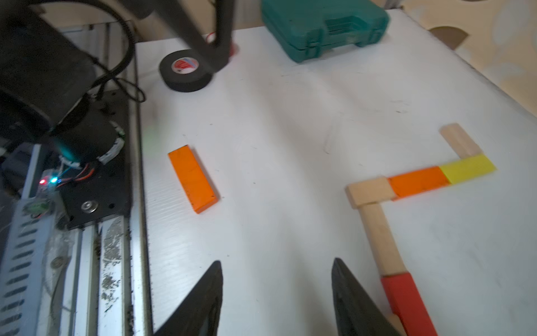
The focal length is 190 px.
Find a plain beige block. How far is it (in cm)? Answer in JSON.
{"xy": [388, 260], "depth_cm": 21.5}
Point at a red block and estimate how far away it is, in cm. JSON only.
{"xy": [405, 301], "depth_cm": 19.7}
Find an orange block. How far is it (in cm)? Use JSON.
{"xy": [200, 193], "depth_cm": 24.0}
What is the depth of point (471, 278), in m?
0.225
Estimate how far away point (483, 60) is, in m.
0.433
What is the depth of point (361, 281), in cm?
21.4
